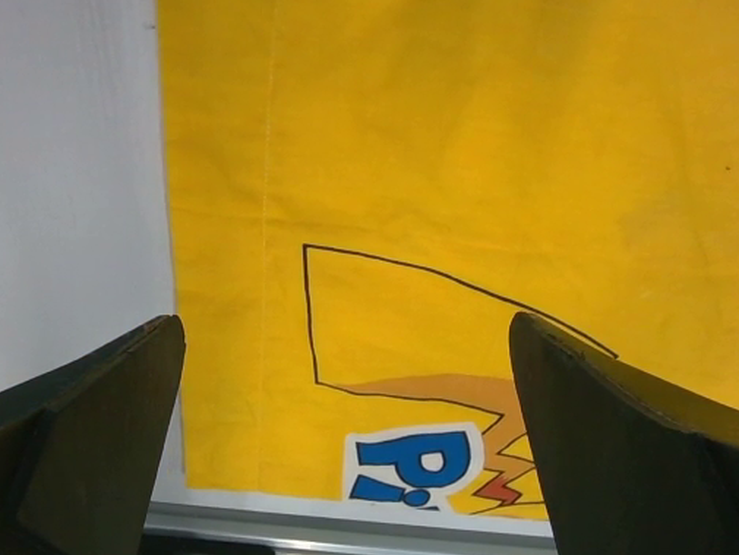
[INFO] the spot at pixel (x=622, y=22) depth (from camera) (centimetres): 20
[INFO] nearer of the spot at pixel (x=310, y=380) and the spot at pixel (x=103, y=113): spot at pixel (x=103, y=113)
[INFO] the spot at pixel (x=581, y=240) z distance from camera (centimetres): 25
[INFO] distance camera to the spot at pixel (x=717, y=90) (centimetres): 21
